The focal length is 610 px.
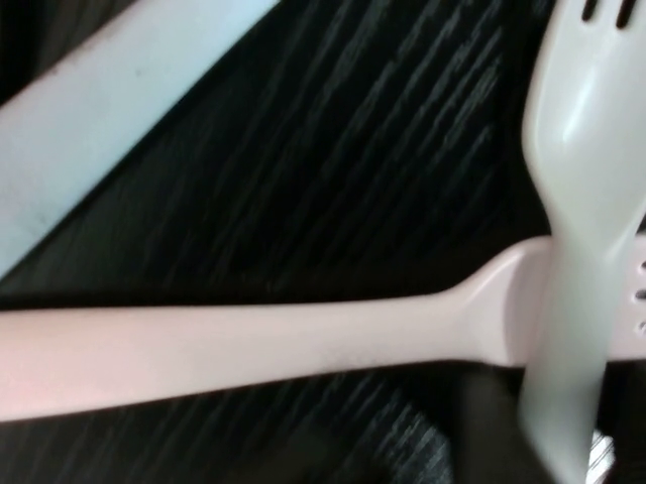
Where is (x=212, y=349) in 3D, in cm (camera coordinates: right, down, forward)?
(-1.9, 1.6, 10.6)

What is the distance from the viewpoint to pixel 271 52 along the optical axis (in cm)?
9.3

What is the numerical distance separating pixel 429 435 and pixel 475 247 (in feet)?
0.123

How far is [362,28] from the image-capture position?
92 mm

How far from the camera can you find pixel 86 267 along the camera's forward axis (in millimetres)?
105

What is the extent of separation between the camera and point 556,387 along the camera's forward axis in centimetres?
10.8

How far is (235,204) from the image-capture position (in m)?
0.100

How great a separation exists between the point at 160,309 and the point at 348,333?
33mm

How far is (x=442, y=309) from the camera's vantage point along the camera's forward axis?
10.7cm

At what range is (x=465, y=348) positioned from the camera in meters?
0.109

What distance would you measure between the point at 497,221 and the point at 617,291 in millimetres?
24

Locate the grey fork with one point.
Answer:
[584, 152]

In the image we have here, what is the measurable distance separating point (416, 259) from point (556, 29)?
0.041 metres

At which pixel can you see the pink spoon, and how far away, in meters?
[252,344], 0.106 meters

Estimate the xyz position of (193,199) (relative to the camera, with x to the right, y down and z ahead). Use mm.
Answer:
(-20, -9, 100)

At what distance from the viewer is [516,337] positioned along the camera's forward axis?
0.109 meters
